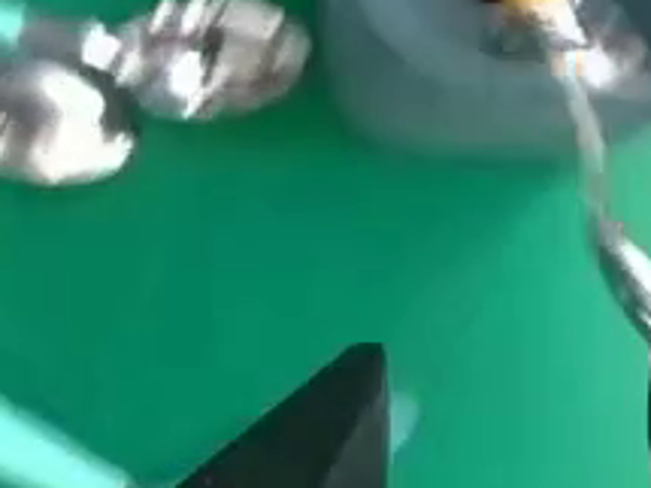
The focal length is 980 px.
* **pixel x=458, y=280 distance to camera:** 32.5 centimeters.
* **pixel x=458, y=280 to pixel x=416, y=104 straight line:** 6.4 centimeters.
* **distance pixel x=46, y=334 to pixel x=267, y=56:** 10.6 centimeters.
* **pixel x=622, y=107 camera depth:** 29.5 centimeters.
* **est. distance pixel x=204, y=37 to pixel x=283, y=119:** 3.6 centimeters.
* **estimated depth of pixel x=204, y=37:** 31.2 centimeters.
